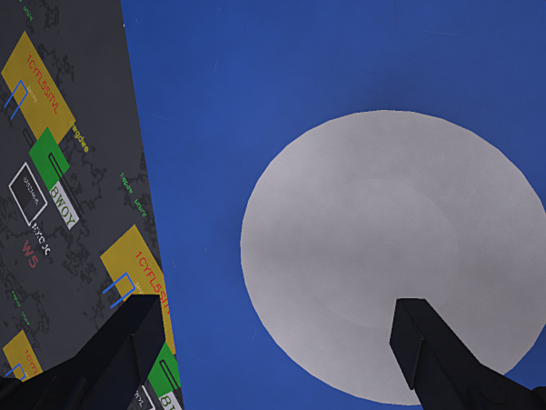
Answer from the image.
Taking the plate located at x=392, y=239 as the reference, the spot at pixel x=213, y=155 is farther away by 0.047 m.
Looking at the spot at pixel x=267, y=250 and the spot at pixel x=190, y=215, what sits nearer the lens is the spot at pixel x=267, y=250.
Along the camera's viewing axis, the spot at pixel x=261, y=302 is 0.187 m out.
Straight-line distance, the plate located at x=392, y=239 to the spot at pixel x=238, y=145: 0.114 m.
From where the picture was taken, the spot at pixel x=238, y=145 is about 0.205 m away.
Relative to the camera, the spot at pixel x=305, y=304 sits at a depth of 0.186 m.
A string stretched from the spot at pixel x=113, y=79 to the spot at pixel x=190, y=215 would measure 0.130 m.
